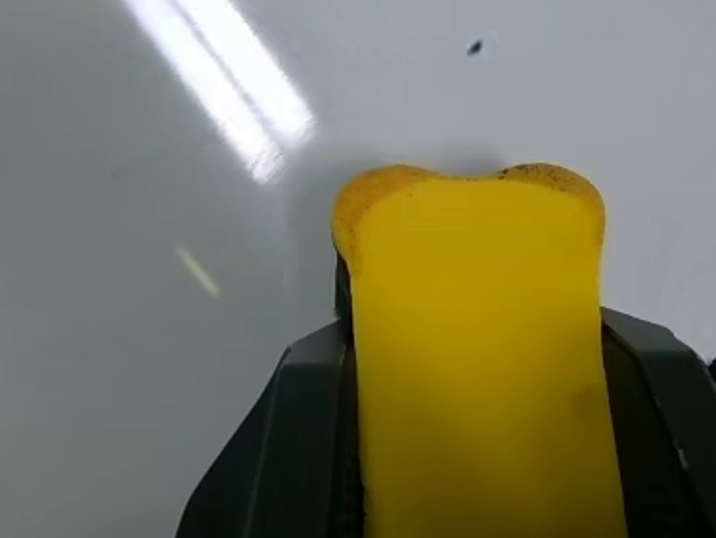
camera to the point at (x=280, y=219) distance pls
I need it in centimeters. Answer in a sentence.
Answer: In this image, the depth of the point at (x=280, y=219) is roughly 11.4 cm.
the point at (x=280, y=194) further from lens than the point at (x=311, y=389)
(yes/no)
Answer: Yes.
What's the range from the camera to the point at (x=537, y=364)? I need it in centimeters. Answer in a sentence.
Answer: The point at (x=537, y=364) sits 8.1 cm from the camera.
Is the gap between the camera and the point at (x=257, y=278) smaller than 6 cm? (yes/no)
Answer: No.
How far does the camera sit from the point at (x=561, y=263)? I need it in centimeters. Answer in a sentence.
Answer: The estimated depth of the point at (x=561, y=263) from the camera is 8.7 cm.
